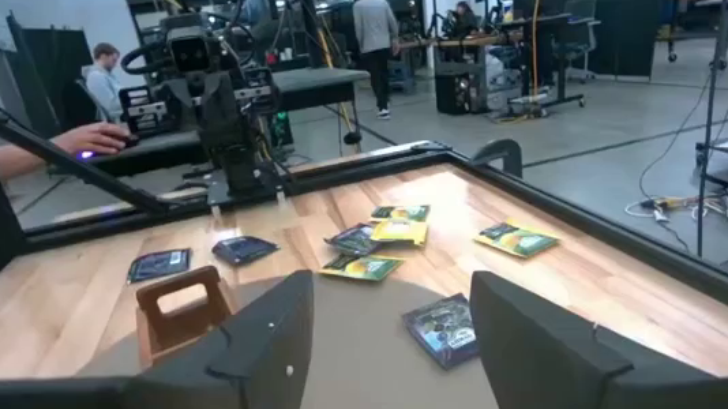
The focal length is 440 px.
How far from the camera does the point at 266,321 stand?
0.245 feet

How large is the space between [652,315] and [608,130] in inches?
152.45

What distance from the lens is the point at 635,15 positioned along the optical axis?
4.823 meters

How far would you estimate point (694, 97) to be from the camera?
4289 millimetres

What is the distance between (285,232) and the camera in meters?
0.613

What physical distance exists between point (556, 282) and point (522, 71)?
468.4 centimetres

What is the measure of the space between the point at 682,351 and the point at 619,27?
18.681 feet

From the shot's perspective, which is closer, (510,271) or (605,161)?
(510,271)

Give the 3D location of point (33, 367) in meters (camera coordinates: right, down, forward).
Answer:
(-0.305, 0.150, 0.396)

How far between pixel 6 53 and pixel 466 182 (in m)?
4.508

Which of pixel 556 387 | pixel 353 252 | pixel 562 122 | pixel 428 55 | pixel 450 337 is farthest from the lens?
pixel 428 55

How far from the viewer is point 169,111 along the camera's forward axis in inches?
21.39

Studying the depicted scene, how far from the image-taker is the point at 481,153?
722mm

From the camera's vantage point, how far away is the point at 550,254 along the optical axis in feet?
1.537

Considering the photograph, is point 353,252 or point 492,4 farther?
point 492,4

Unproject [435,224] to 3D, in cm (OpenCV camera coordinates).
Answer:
(9.2, 2.6, 57.4)

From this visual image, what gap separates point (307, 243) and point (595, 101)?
5028mm

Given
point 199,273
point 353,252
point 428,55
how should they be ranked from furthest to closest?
point 428,55
point 353,252
point 199,273

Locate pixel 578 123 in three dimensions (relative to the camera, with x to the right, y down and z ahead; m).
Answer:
(1.937, -0.730, 4.018)

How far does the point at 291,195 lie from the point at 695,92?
17.077ft

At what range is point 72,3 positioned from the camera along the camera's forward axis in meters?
4.126

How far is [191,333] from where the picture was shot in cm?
39.2

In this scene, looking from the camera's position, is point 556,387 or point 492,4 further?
point 492,4
